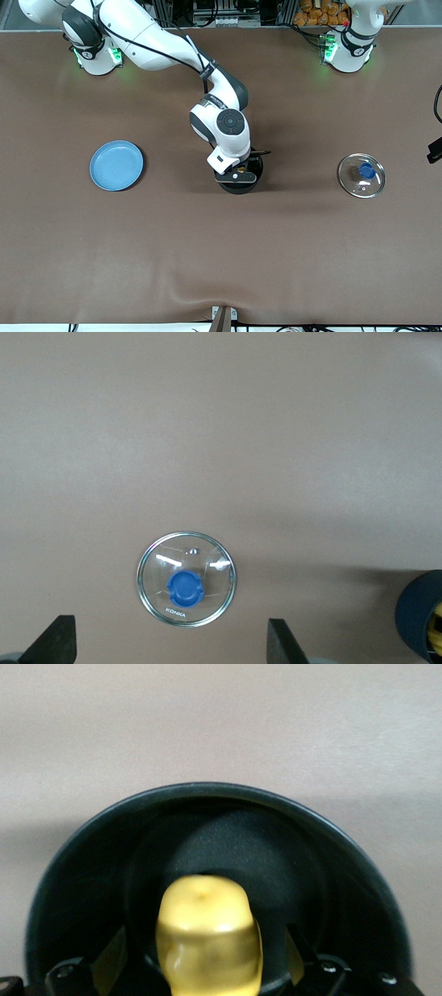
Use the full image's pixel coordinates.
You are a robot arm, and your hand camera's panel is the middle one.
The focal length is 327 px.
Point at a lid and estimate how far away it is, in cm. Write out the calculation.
Location: (186, 579)
Edge pixels: (137, 579), (236, 579)
Apparent span = 236 - 137 = 99 px
Physical span ≈ 17.4 cm
Depth = focal length × physical span / apparent span = 327 × 17.4 / 99 = 57.5 cm
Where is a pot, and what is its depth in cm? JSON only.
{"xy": [421, 611], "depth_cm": 50.8}
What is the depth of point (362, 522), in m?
0.56
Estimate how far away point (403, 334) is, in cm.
53.5
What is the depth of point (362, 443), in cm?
55.0
